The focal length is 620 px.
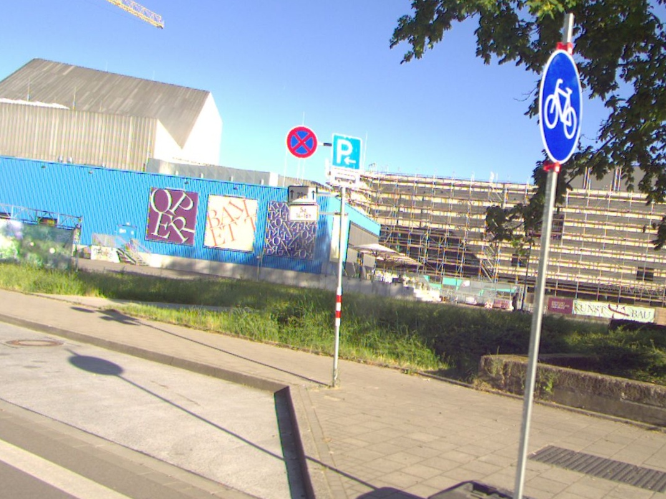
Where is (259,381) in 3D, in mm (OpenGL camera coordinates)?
(-997, -1766, -8680)

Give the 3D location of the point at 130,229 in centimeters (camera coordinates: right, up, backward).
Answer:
(-1713, 148, -5760)

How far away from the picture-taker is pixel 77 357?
10.0 m

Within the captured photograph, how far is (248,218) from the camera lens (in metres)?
54.8

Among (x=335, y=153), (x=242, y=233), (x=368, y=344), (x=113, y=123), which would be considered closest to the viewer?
(x=335, y=153)

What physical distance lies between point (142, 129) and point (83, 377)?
75.8 m

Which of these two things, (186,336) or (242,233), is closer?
(186,336)

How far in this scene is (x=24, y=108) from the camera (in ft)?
277

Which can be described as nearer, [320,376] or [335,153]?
[335,153]

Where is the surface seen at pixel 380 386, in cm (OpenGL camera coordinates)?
(67, -184, -850)

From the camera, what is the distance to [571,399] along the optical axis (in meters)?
7.66

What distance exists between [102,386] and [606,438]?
6023mm

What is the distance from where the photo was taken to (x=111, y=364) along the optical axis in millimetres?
9650

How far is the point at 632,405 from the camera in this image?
7.05m

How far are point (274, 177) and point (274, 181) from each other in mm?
350

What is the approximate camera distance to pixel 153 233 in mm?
56906

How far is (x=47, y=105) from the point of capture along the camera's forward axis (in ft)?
289

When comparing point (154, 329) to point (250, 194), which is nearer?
point (154, 329)

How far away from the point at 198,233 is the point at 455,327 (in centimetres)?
4499

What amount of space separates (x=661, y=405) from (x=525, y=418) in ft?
5.53

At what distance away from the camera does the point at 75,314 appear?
14.4 metres

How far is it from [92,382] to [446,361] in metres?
5.56

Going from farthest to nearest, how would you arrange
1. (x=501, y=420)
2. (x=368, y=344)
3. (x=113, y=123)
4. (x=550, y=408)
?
1. (x=113, y=123)
2. (x=368, y=344)
3. (x=550, y=408)
4. (x=501, y=420)
